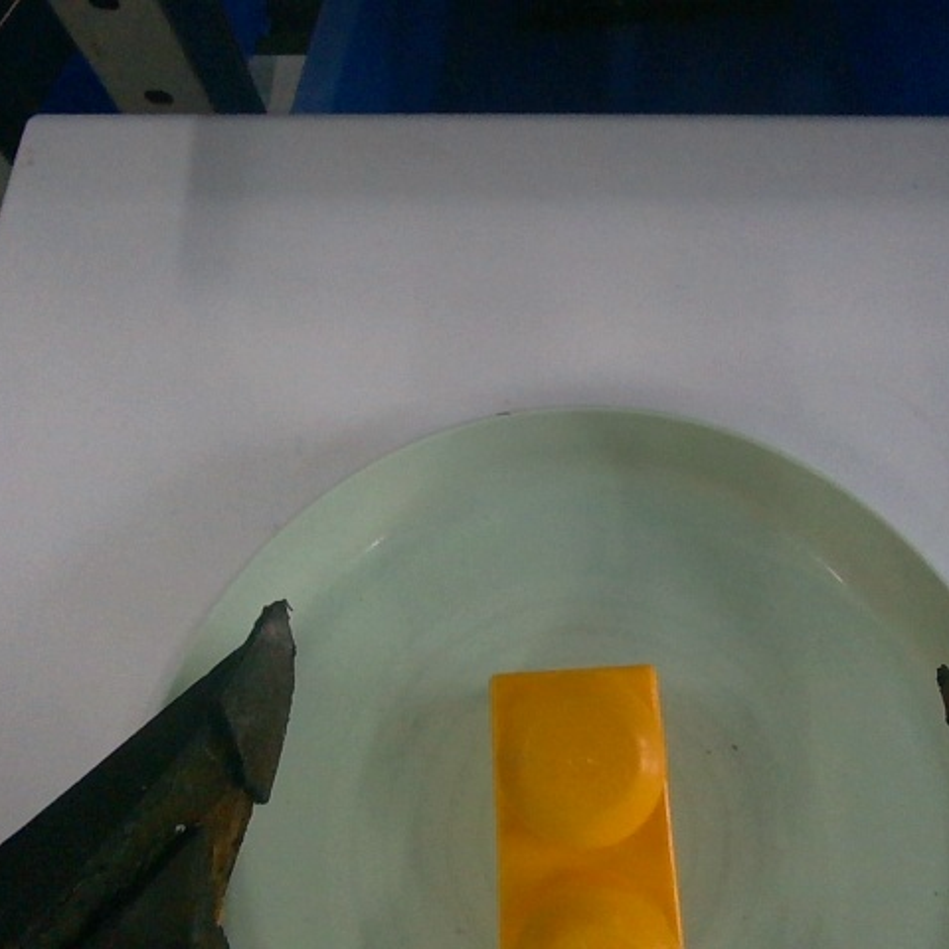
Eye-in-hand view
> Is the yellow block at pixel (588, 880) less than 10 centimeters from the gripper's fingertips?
Yes.
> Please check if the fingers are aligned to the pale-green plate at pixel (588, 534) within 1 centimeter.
No.
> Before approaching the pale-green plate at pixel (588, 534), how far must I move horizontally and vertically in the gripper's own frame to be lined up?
Right by 0.3 centimeters, then down by 3.2 centimeters.
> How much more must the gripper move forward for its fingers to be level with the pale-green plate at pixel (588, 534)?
~7.7 centimeters.
